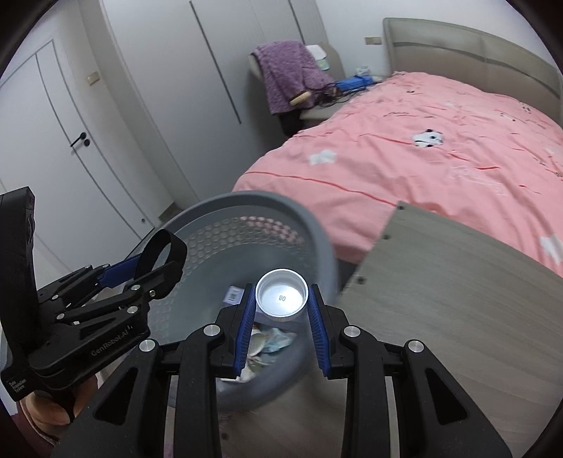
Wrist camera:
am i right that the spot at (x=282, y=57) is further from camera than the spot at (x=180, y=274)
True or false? True
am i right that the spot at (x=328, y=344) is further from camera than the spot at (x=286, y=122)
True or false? False
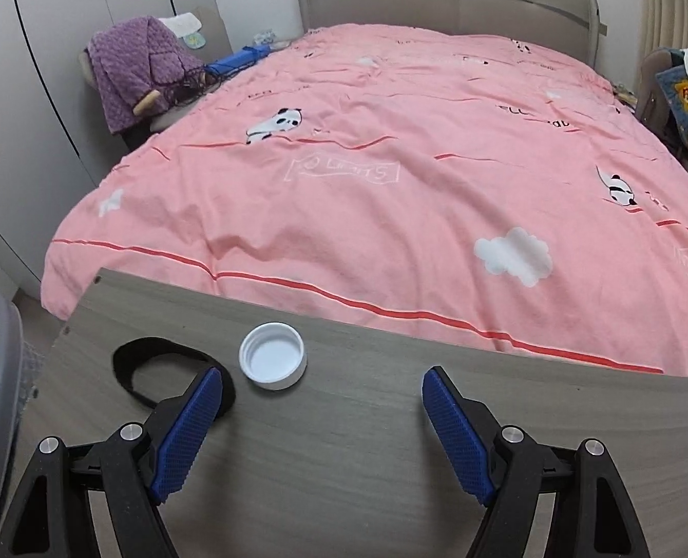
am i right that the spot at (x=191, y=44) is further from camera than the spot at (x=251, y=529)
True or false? True
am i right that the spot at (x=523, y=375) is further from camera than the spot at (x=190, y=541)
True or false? True
